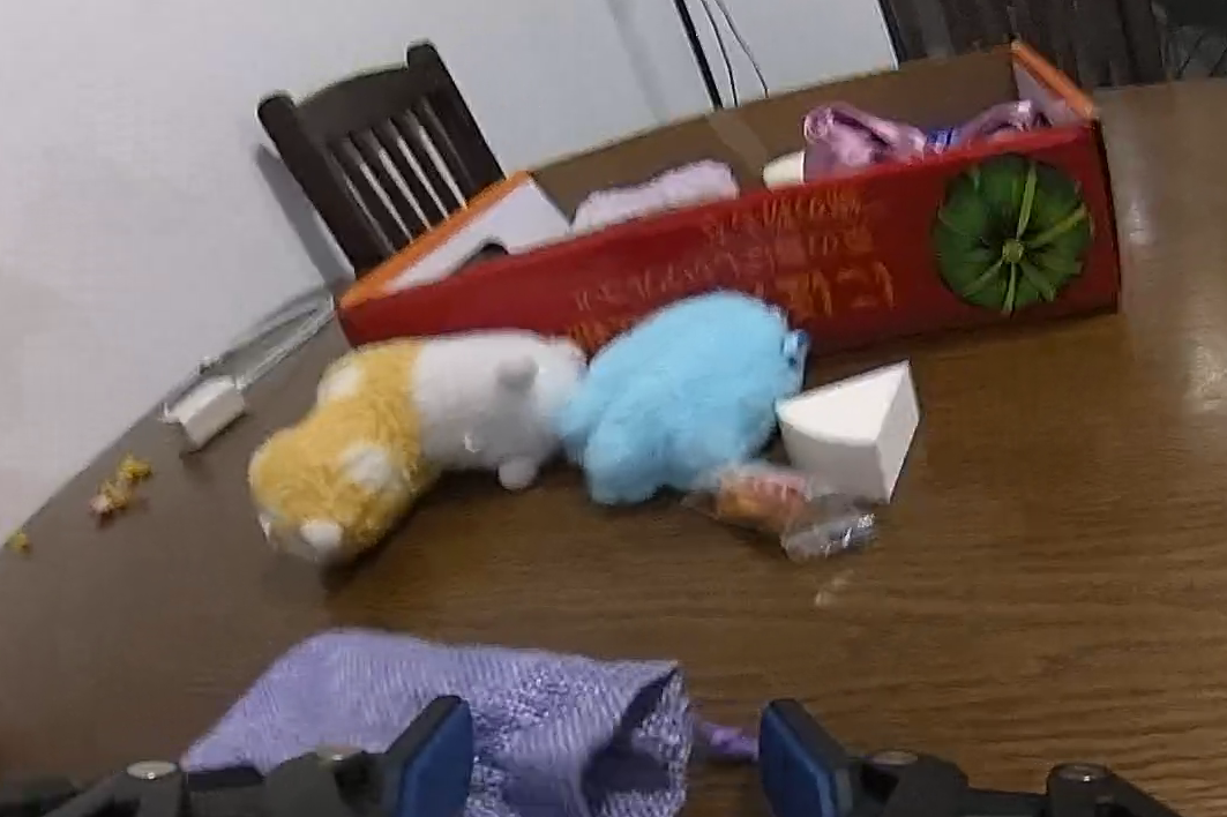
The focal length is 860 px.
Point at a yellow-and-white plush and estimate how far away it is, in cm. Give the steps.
Position in the image: (404, 409)
Edge pixels: (252, 494), (583, 361)
Apparent size = √((583 − 252)² + (494 − 361)²) = 357 px
Actual size ≈ 13.0 cm
Distance = focal length × actual size / apparent size = 860 × 13.0 / 357 = 31.3 cm
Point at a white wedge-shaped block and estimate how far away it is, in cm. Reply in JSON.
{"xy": [853, 429], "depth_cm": 22.3}
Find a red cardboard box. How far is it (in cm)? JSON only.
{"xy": [1001, 232], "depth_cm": 25.6}
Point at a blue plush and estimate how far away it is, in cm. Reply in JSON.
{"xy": [680, 398], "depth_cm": 25.4}
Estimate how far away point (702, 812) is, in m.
0.160
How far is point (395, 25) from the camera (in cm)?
111.0
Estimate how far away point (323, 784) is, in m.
0.092
